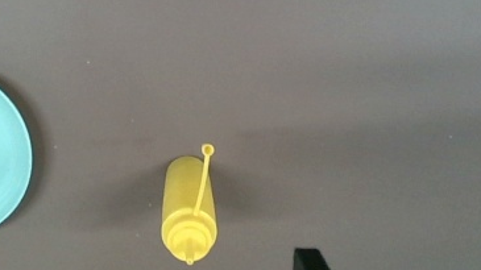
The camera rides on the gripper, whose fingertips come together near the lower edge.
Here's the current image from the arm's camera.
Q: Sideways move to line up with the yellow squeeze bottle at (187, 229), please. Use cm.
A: My estimate is 1.9 cm to the right.
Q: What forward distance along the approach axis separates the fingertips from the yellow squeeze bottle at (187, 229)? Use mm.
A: Roughly 255 mm.
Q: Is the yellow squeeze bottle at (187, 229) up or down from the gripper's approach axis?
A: Move the gripper down.
